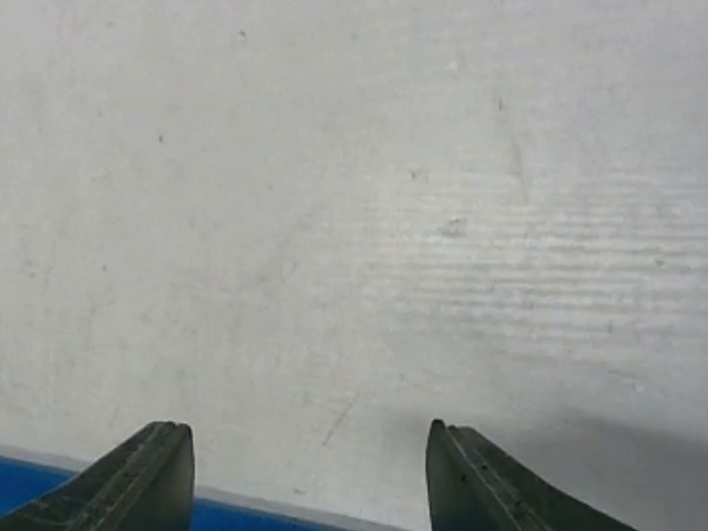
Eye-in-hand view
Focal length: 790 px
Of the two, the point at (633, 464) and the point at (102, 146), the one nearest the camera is the point at (633, 464).
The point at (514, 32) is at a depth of 18.9 cm.
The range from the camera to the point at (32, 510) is 9.3 cm.
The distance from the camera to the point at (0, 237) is 27.4 cm.
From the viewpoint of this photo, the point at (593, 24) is 18.0 cm away.
